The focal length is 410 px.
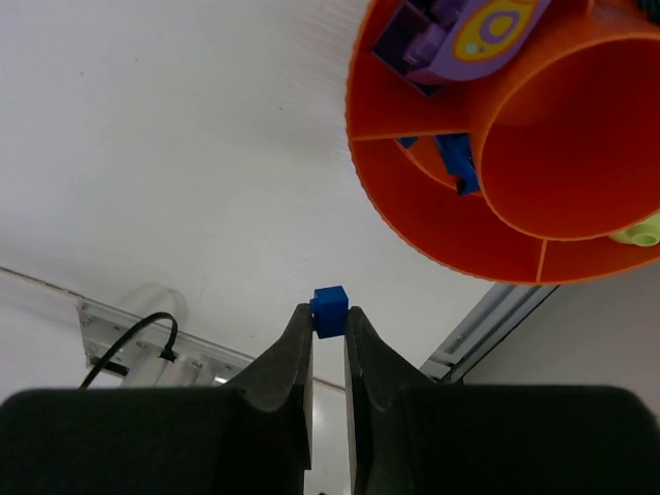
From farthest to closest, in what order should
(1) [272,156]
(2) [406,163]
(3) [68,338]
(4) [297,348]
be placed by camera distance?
(3) [68,338]
(1) [272,156]
(2) [406,163]
(4) [297,348]

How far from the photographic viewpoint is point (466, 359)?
385 mm

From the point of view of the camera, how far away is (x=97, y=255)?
1.170 ft

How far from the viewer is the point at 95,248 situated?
351mm

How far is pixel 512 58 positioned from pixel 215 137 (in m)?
0.197

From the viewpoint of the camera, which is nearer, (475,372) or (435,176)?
(435,176)

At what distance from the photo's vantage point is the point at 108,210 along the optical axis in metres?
0.320

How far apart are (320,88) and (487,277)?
0.459 ft

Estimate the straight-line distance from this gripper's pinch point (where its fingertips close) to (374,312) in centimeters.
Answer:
20.1

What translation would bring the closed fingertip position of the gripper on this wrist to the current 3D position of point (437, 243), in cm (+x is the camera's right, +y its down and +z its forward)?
(4.8, -2.5, 3.5)

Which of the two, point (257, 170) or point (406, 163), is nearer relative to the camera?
point (406, 163)

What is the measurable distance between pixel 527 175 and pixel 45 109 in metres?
0.300

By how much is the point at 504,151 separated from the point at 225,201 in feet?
0.644

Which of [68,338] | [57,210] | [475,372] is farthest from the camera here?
[68,338]

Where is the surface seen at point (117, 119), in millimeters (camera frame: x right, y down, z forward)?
(-146, -88, 266)

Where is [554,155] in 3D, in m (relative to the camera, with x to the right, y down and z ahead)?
(0.090, -0.040, 0.167)

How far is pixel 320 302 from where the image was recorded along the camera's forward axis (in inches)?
5.29

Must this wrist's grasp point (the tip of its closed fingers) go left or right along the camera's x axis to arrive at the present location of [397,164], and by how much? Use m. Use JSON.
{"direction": "right", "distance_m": 0.033}

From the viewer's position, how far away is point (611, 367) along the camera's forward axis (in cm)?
26.8

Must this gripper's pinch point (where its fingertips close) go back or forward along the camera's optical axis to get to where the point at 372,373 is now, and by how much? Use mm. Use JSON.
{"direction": "back", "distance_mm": 67}

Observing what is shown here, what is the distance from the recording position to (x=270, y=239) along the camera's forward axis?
0.311 meters

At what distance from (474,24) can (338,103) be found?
132 millimetres

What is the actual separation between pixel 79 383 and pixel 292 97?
0.483 metres

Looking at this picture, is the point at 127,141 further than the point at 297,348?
Yes

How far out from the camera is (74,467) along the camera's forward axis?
0.030 metres

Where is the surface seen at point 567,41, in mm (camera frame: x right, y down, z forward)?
(62, -57, 108)

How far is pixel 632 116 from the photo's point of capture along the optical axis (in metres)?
0.140
